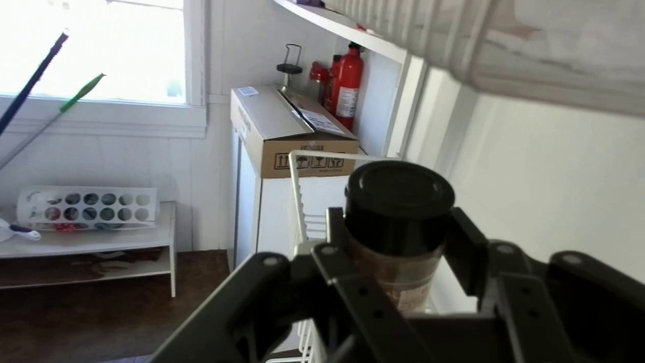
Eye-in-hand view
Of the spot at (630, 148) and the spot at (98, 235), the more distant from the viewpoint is the spot at (98, 235).
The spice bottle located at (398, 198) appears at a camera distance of 0.14 m.
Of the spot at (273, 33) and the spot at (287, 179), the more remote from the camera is the spot at (273, 33).
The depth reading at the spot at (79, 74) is 1.28 m.
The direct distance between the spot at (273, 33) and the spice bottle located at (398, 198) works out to 1.35 m.
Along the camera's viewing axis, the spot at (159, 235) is 1.41 m out.
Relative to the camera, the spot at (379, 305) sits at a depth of 0.09 m.
